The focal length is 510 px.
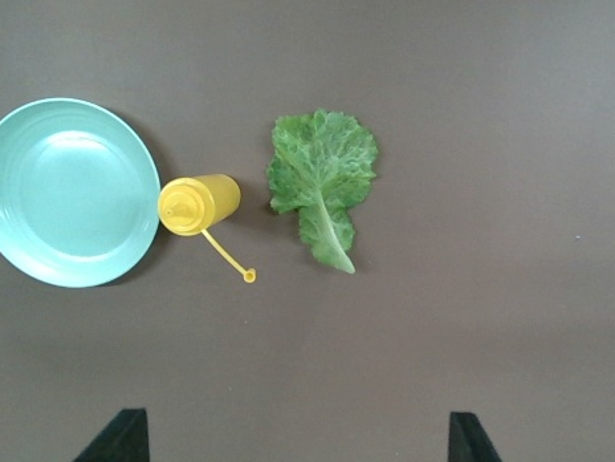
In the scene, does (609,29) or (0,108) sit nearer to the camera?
(609,29)

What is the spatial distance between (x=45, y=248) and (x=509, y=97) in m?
0.526

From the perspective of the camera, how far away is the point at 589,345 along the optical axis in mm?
558

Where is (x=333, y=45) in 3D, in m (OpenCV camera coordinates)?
(0.027, -0.191, 0.532)

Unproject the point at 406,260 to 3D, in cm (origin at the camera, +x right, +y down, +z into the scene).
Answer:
(10.9, 3.3, 56.0)

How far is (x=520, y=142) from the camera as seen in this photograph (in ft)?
1.742

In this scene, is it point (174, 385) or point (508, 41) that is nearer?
point (508, 41)

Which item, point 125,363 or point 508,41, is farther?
point 125,363

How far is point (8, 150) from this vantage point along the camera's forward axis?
559 millimetres

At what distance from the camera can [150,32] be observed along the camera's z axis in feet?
1.786

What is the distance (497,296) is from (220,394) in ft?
1.102

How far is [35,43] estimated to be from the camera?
0.555 metres

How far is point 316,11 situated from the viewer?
1.732 feet

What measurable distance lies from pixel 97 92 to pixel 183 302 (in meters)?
0.244

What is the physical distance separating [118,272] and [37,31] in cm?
26.7

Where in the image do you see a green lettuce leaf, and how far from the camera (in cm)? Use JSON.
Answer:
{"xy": [324, 175], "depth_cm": 53.2}

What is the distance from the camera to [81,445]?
2.041 ft

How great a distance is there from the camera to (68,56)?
554mm
